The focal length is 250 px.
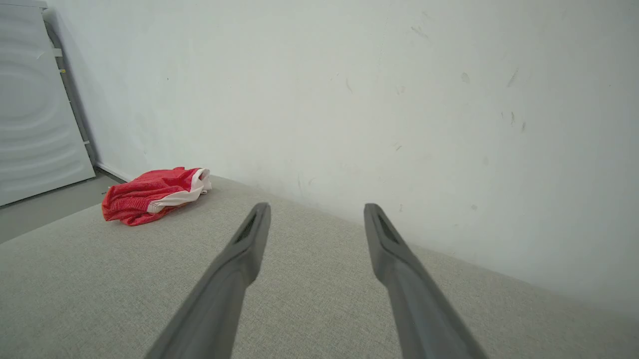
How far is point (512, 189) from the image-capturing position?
395mm

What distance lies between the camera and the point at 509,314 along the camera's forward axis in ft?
0.919

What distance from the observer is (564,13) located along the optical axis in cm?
29.1

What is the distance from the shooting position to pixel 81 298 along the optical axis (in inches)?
10.60

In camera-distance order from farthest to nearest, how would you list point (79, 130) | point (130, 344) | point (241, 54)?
point (79, 130), point (241, 54), point (130, 344)

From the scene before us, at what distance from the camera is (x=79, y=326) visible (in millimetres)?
240

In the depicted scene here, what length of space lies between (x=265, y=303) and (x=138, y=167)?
3.991ft

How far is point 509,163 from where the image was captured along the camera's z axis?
38.4cm

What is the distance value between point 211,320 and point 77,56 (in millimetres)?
1646

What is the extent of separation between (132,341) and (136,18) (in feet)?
3.091

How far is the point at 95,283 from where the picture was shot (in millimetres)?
288

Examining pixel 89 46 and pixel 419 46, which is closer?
pixel 419 46

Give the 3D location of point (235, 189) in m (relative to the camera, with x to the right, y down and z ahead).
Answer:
(-0.182, 0.024, 0.552)

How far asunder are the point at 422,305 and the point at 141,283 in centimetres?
33.8

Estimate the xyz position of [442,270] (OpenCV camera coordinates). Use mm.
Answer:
(176, 131, 347)

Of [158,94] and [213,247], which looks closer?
[213,247]

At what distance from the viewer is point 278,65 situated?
550 mm

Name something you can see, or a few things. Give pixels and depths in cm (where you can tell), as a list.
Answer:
- pale appliance panel (35, 109)
- garment (152, 194): 41.3 cm
